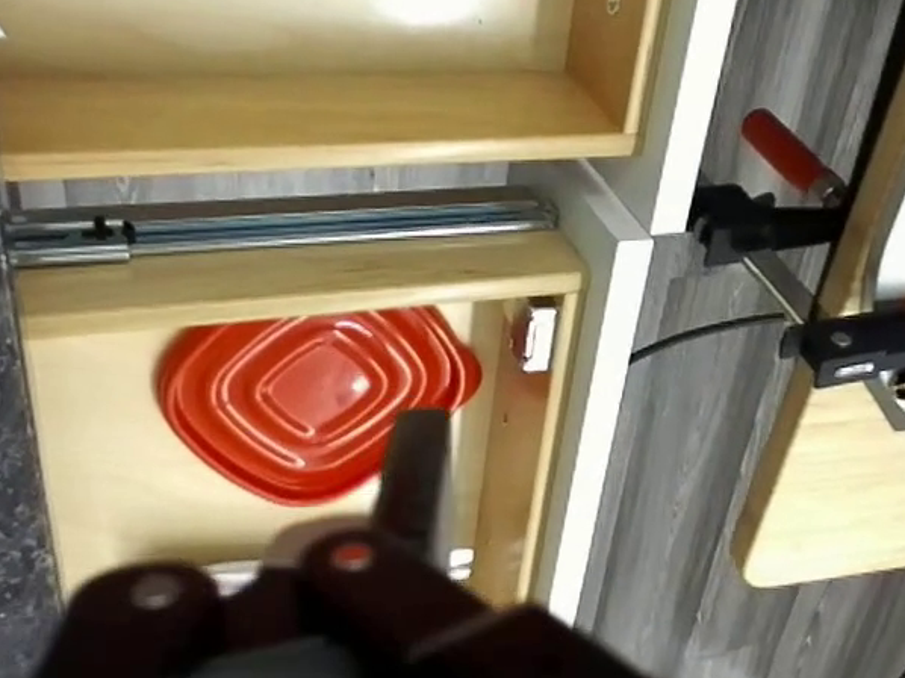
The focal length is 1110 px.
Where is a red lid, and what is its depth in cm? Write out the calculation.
Location: (289, 388)
Opposite edges: (169, 424), (470, 395)
Size in the image = √((470 - 169)² + (424 - 395)²) = 302 px
True size ≈ 17.5 cm
Depth = focal length × true size / size in the image = 1110 × 17.5 / 302 = 64.3 cm
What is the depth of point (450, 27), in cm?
55.6
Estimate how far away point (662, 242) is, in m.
0.575
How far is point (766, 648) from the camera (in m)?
2.329
